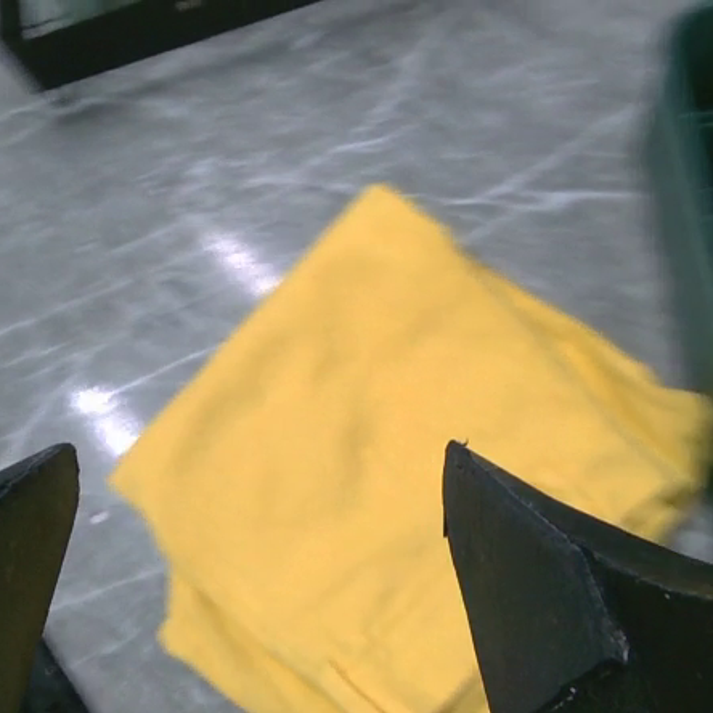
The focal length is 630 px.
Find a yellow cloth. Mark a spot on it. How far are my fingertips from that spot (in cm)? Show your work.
Where the fingertips would meet: pixel (255, 460), depth ≈ 14.9 cm
Yellow cloth: pixel (286, 477), depth ≈ 37.0 cm
Ahead = object depth − fingertip depth = 37.0 − 14.9 = 22.1 cm
Right of the fingertips ≈ 1.0 cm
Down from the fingertips ≈ 3.7 cm
Distance = √(ahead² + right² + down²) = √(22.1² + 1.0² + 3.7²) = 22.4 cm
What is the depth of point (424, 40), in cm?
45.9
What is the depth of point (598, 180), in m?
0.398
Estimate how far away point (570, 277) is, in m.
0.385
